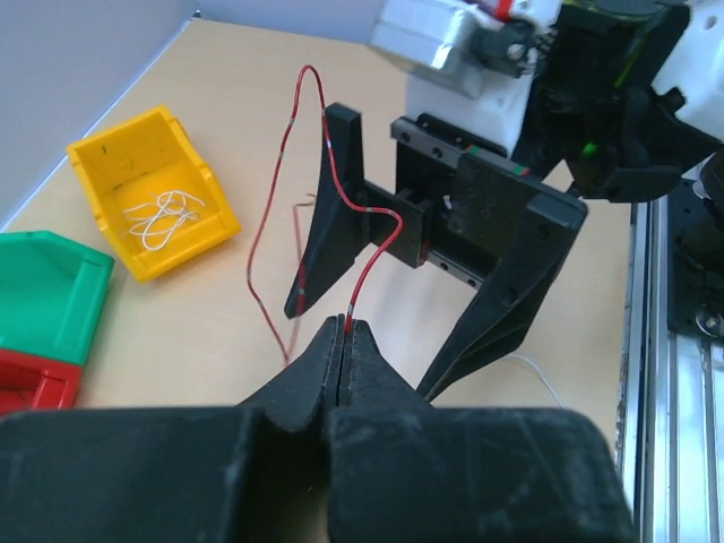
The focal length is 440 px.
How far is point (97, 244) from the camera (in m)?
0.515
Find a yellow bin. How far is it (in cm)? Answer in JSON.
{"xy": [131, 163], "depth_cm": 53.3}
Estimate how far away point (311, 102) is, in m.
0.620
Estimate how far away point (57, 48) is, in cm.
54.8
